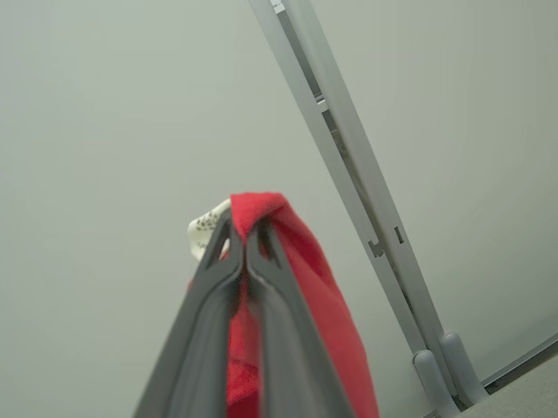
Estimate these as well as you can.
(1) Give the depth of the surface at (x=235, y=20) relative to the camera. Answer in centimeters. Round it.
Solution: Estimated at 49 centimeters.
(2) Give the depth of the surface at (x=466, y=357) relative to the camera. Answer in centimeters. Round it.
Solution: Estimated at 71 centimeters.
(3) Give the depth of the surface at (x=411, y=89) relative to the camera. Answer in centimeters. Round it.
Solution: Estimated at 58 centimeters.
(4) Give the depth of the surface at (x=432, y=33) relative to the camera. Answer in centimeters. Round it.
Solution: Estimated at 57 centimeters.
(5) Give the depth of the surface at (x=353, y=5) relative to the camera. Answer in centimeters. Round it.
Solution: Estimated at 53 centimeters.
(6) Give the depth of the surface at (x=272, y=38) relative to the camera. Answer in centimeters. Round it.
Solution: Estimated at 51 centimeters.
